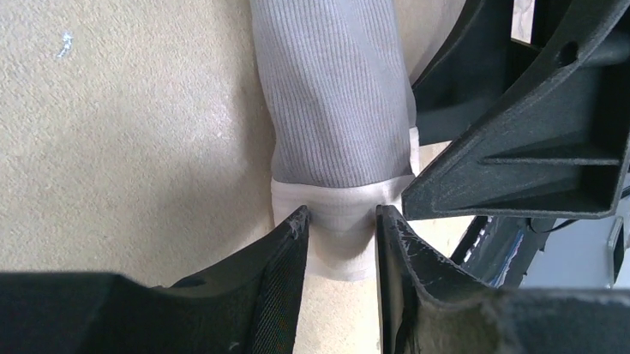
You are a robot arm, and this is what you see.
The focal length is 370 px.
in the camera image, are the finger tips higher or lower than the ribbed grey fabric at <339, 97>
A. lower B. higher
A. lower
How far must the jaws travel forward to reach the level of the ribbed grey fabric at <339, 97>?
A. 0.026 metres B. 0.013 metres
A. 0.026 metres
